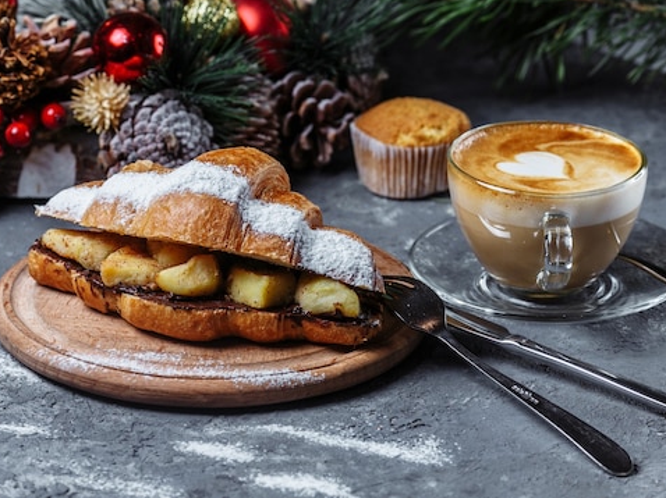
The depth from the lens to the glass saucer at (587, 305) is 90 centimeters.
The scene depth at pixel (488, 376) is 84 centimeters.
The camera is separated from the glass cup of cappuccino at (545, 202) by 87 centimeters.
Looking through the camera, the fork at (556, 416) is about 80 centimeters away.
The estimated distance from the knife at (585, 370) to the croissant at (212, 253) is 18 centimeters.
